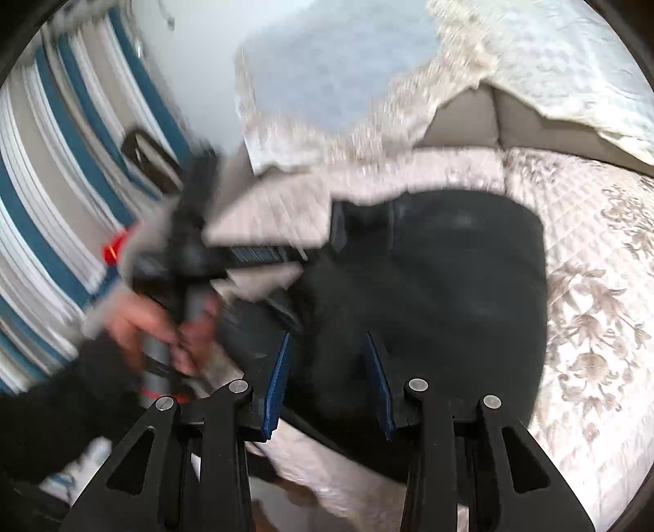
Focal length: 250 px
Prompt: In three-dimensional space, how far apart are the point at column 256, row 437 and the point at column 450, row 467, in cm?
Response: 5.6 cm

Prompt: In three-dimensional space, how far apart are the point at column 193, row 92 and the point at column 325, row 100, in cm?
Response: 99.3 cm

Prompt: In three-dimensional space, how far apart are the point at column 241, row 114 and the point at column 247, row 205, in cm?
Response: 32.4 cm

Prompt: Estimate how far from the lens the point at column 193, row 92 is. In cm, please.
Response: 93.0 cm

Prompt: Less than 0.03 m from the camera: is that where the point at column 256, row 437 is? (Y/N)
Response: N

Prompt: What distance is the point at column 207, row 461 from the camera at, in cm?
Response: 4.4 cm

